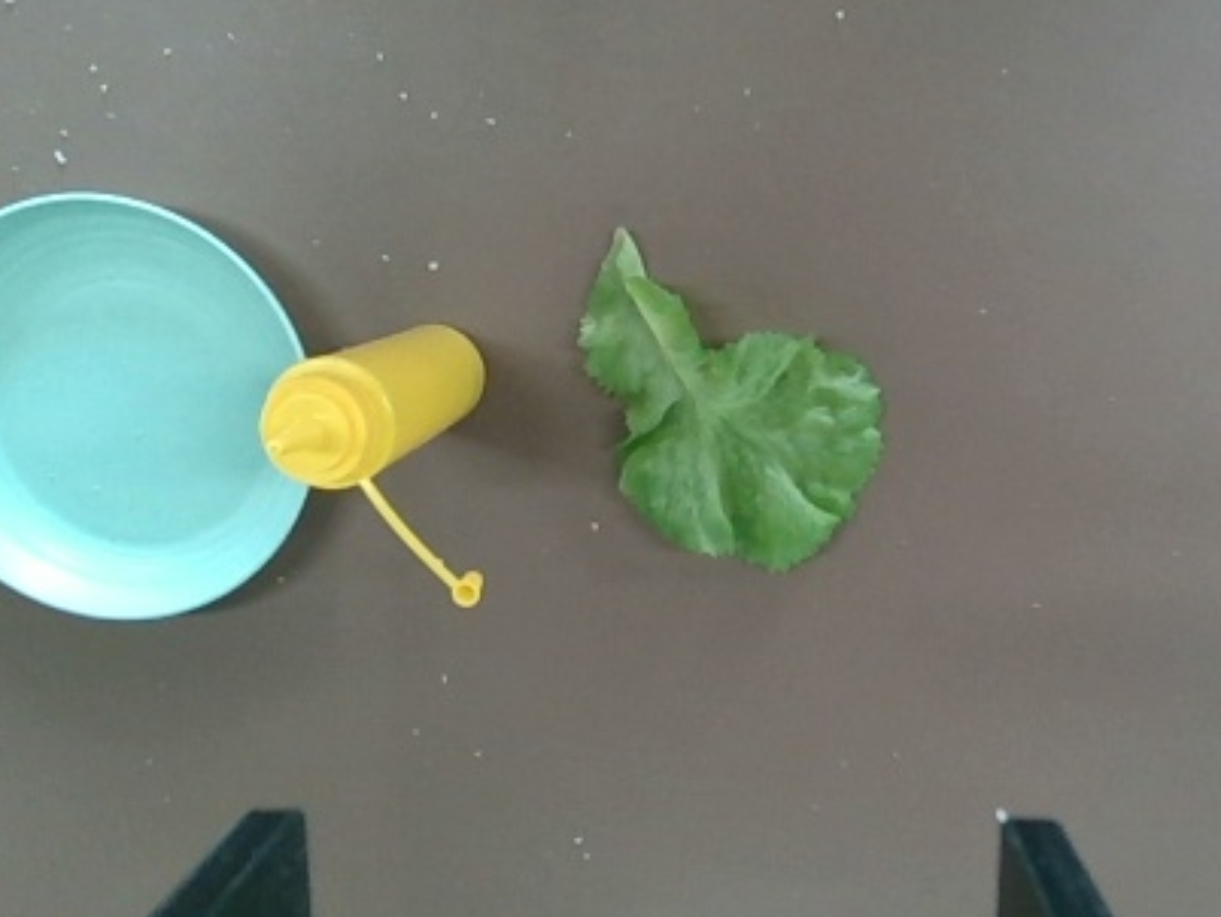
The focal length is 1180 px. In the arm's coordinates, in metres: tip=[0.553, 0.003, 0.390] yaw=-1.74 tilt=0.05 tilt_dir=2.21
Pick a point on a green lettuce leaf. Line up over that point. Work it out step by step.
Green lettuce leaf: at (751, 450)
Spot straight below the gripper: (742, 420)
Error right in the image ≈ 0.004 m
Error up in the image ≈ -0.014 m
Image right, in the arm's axes = (cos(yaw), sin(yaw)) = (cos(-1.74), sin(-1.74)) = (-0.168, -0.986)
Image up, in the arm's axes = (-sin(yaw), cos(yaw)) = (0.986, -0.168)
Move = error right · image right + error up · image up = 0.004 · (-0.168, -0.986) + (-0.014) · (0.986, -0.168) = (-0.014, -0.002) m
Target = tip + move = (0.553, 0.003) + (-0.014, -0.002) = (0.539, 0.001) m
Distance to move = √((-0.014)² + (-0.002)²) = 0.014 m
Already lined up (within 0.02 m)? 0.014 < 0.02, so yes
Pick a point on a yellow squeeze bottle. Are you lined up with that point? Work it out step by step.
Yellow squeeze bottle: at (353, 411)
Spot straight below the gripper: (742, 420)
Error right in the image ≈ -0.129 m
Error up in the image ≈ 0.026 m
Image right, in the arm's axes = (cos(yaw), sin(yaw)) = (cos(-1.74), sin(-1.74)) = (-0.168, -0.986)
Image up, in the arm's axes = (-sin(yaw), cos(yaw)) = (0.986, -0.168)
Move = error right · image right + error up · image up = -0.129 · (-0.168, -0.986) + 0.026 · (0.986, -0.168) = (0.047, 0.123) m
Target = tip + move = (0.553, 0.003) + (0.047, 0.123) = (0.600, 0.126) m
Distance to move = √(0.047² + 0.123²) = 0.132 m
Lined up (within 0.02 m)? 0.132 ≥ 0.02, so no
